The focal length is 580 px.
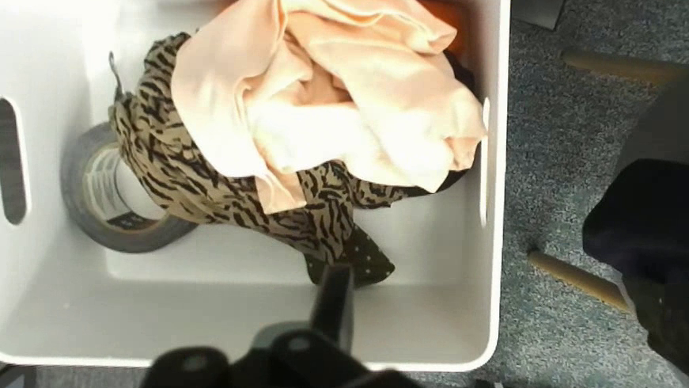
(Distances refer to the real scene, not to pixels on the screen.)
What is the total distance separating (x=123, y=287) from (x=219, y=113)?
0.263 meters

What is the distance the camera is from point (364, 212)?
1.810 ft

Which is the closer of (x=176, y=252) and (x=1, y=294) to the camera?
(x=1, y=294)

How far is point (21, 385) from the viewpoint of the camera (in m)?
1.371

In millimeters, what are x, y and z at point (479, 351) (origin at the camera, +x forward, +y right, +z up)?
(409, 98, -114)

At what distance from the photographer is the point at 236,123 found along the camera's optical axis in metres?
0.402

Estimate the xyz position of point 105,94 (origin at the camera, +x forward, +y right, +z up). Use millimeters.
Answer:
(554, -215, 90)

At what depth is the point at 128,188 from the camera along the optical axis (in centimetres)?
56.9

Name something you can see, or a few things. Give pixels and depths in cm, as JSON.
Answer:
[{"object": "dotted dark scrap", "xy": [366, 261], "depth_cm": 53.3}]

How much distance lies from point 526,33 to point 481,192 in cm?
80.5

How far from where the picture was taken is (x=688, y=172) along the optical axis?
1.530ft

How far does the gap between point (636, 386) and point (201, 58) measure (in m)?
1.251

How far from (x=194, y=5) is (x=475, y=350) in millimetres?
363

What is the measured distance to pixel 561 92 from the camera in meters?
1.152

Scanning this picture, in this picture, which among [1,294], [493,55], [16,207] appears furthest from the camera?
[16,207]

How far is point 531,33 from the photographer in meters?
1.137

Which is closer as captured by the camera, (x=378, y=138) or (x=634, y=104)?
(x=378, y=138)

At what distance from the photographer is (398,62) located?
41.1 centimetres
